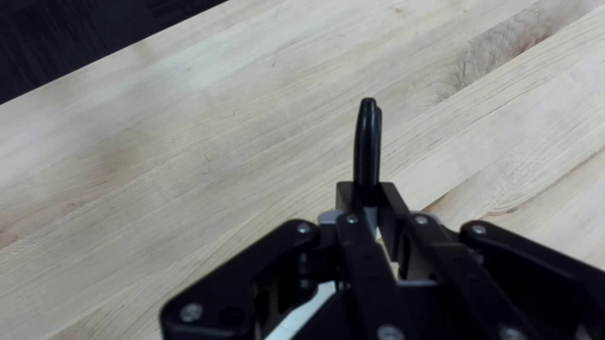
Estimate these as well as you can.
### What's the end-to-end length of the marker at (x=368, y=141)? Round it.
4 centimetres.

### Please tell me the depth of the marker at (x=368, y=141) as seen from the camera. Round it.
16 centimetres.

